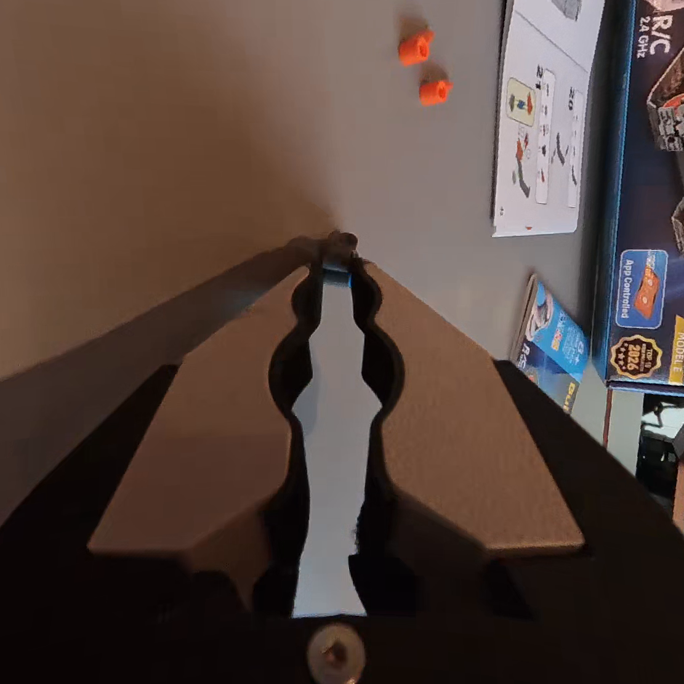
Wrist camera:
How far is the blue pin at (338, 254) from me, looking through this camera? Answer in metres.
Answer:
Roughly 0.151 metres.
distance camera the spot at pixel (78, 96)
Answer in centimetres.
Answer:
9.8 centimetres, roughly.
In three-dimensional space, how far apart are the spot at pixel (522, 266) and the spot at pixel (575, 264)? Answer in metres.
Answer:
Best guess: 0.093 metres.
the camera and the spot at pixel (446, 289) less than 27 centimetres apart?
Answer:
yes
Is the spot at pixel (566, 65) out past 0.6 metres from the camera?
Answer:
no
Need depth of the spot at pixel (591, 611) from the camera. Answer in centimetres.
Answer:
Estimated at 5.9 centimetres.
